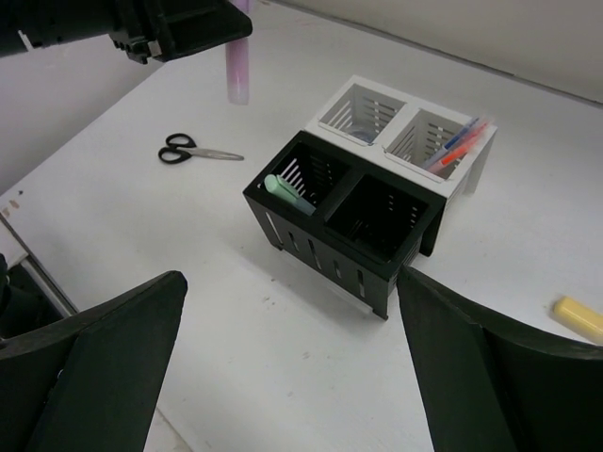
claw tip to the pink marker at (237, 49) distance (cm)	24.3
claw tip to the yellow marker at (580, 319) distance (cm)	39.1
